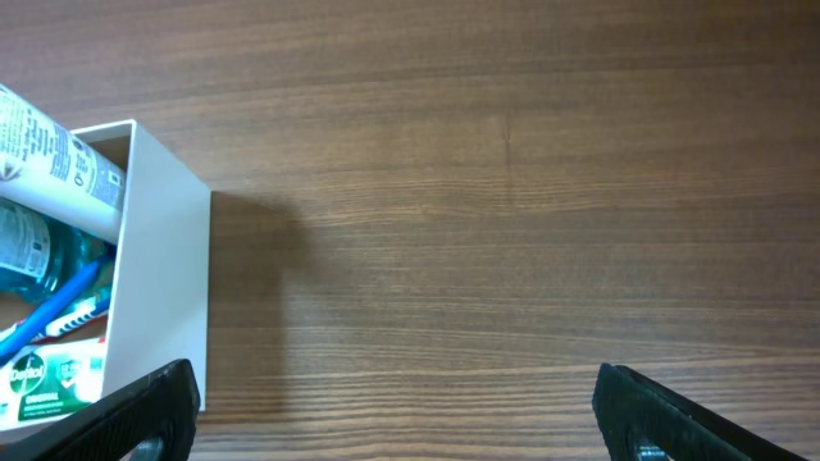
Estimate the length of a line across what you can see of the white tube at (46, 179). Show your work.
Actual span ~ 5.0 cm
Edge pixels: (27, 207), (76, 138)
Span in the image = sqrt((76 - 27)**2 + (207 - 138)**2) = 85 px
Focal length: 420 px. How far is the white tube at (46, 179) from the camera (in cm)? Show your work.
Depth = focal length * actual span / span in the image = 420 * 5.0 / 85 = 24.7 cm
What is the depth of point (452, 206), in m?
0.346
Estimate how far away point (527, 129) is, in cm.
36.9
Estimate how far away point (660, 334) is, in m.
0.293
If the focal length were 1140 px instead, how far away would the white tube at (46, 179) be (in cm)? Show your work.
Depth = focal length * actual span / span in the image = 1140 * 5.0 / 85 = 67.1 cm
